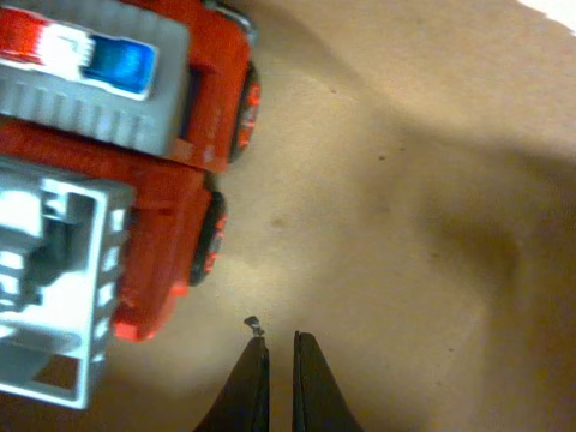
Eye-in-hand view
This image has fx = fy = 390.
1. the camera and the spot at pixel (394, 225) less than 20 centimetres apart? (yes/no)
Yes
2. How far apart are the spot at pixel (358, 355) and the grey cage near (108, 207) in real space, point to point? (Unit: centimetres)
Around 12.2 centimetres
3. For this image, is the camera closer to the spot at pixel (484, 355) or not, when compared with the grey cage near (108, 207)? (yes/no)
No
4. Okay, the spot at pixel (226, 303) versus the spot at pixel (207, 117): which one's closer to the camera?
The spot at pixel (207, 117)
